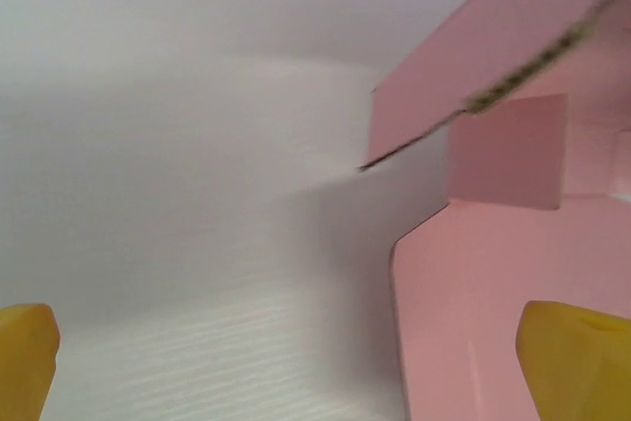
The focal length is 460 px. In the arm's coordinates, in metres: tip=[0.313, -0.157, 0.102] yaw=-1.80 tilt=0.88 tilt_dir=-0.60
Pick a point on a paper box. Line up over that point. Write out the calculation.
Paper box: pixel (507, 287)
Going straight down, the gripper lands at: (188, 324)
Gap right in the picture ≈ 0.153 m
Gap up in the picture ≈ 0.016 m
Picture right, in the arm's axes = (cos(yaw), sin(yaw)) = (cos(-1.80), sin(-1.80)) = (-0.227, -0.974)
Picture up, in the arm's axes = (-sin(yaw), cos(yaw)) = (0.974, -0.227)
Move = gap right · picture right + gap up · picture up = 0.153 · (-0.227, -0.974) + 0.016 · (0.974, -0.227) = (-0.019, -0.153) m
Target = tip + move = (0.313, -0.157) + (-0.019, -0.153) = (0.294, -0.310) m
Distance to move = √((-0.019)² + (-0.153)²) = 0.154 m
Lined up before the move (within 0.02 m)? 0.154 ≥ 0.02, so no
